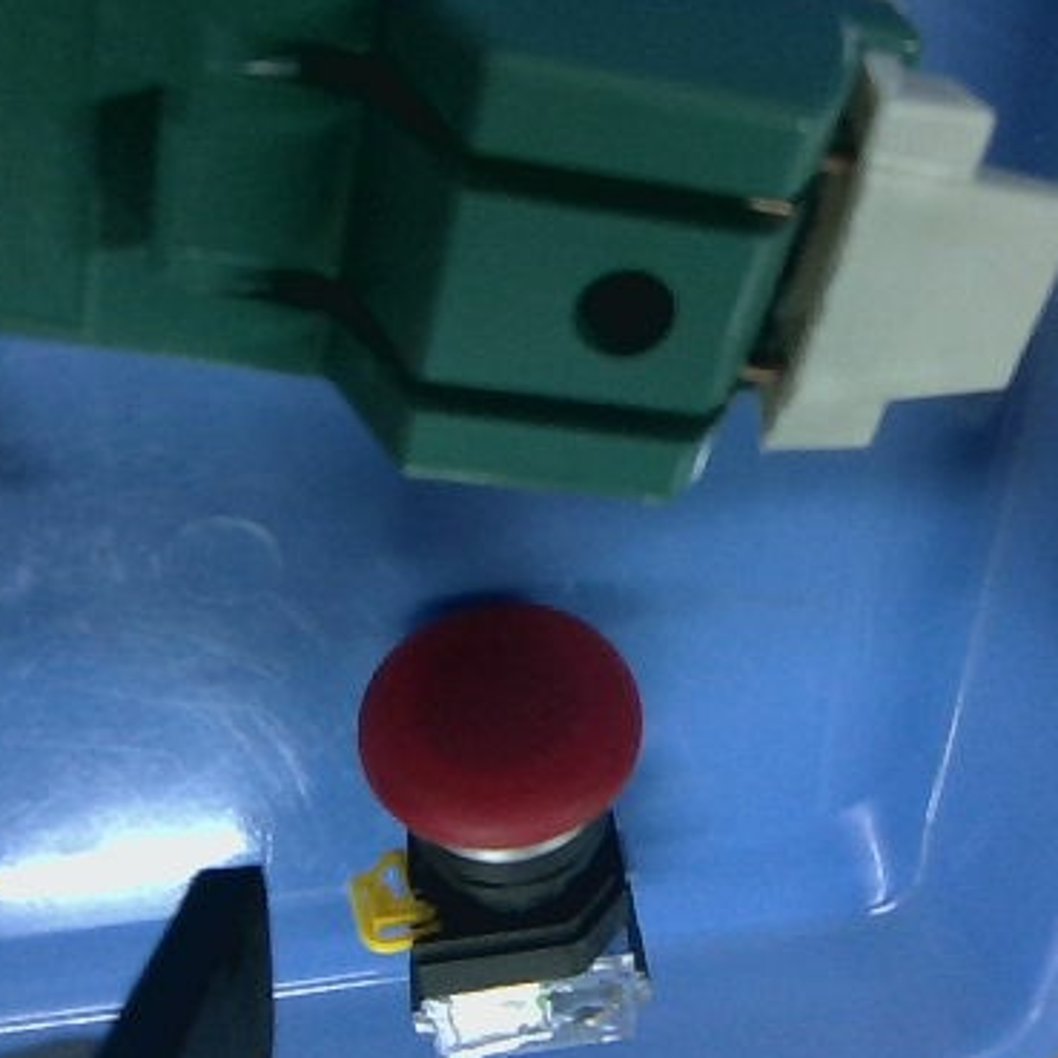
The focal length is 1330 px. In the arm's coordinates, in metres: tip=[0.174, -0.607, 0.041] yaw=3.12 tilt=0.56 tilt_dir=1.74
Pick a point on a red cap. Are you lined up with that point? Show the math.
Red cap: at (506, 712)
Where the gripper would land: (637, 756)
Error right in the image ≈ -0.017 m
Error up in the image ≈ 0.007 m
Image right, in the arm's axes = (cos(yaw), sin(yaw)) = (cos(3.12), sin(3.12)) = (-1.000, 0.022)
Image up, in the arm's axes = (-sin(yaw), cos(yaw)) = (-0.022, -1.000)
Move = error right * image right + error up * image up = -0.017 * (-1.000, 0.022) + 0.007 * (-0.022, -1.000) = (0.017, -0.007) m
New position = tip + move = (0.174, -0.607) + (0.017, -0.007) = (0.191, -0.614) m
Distance to move = sqrt(0.017^2 + (-0.007)^2) = 0.018 m
Lined up (within 0.02 m)? 0.018 < 0.02, so yes
